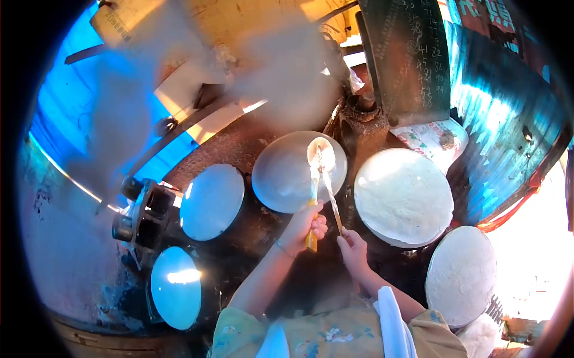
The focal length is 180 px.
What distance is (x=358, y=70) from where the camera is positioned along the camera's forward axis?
80.5cm

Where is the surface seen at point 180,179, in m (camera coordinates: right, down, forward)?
(-0.718, -0.067, 0.935)

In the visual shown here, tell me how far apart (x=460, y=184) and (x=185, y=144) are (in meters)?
1.743

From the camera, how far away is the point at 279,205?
2.095 ft

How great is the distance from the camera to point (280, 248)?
338 millimetres

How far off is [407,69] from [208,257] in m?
1.297

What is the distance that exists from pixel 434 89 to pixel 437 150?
34.4cm

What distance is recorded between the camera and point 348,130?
0.957 meters

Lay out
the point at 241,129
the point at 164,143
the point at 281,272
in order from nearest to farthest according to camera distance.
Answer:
the point at 281,272, the point at 164,143, the point at 241,129

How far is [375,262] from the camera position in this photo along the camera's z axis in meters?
0.917

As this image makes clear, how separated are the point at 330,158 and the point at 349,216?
1.947 ft

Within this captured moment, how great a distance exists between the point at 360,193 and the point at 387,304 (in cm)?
37.9

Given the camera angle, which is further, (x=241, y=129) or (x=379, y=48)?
(x=241, y=129)

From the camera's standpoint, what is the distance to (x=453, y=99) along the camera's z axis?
67.8 centimetres

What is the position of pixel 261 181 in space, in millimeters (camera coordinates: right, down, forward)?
(-146, -35, 703)

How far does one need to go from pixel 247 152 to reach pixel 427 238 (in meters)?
0.982

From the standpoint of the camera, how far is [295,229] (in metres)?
0.348

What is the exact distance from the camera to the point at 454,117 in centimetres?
74.8

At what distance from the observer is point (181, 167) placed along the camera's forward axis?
0.899 metres

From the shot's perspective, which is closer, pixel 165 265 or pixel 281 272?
pixel 281 272

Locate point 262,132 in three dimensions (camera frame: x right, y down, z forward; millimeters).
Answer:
(-204, -316, 951)

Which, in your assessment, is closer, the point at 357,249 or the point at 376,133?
the point at 357,249

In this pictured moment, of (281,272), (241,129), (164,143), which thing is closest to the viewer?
(281,272)
